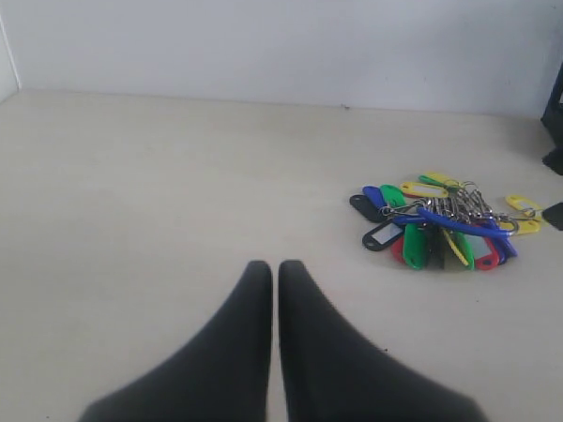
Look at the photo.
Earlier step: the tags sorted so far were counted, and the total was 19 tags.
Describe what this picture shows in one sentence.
A pile of colourful key tags with metal rings lies on a pale tabletop, with dark gripper fingers reaching in from the bottom edge.
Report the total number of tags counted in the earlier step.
The total counted earlier was 19 tags.
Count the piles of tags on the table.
One pile.
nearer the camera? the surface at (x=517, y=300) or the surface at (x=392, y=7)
the surface at (x=517, y=300)
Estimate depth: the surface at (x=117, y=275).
about 39.2 cm
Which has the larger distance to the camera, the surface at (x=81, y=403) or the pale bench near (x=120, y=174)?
the pale bench near (x=120, y=174)
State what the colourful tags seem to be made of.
They seem to be made of plastic.
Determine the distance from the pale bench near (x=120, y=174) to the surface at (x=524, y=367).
about 42.6 cm
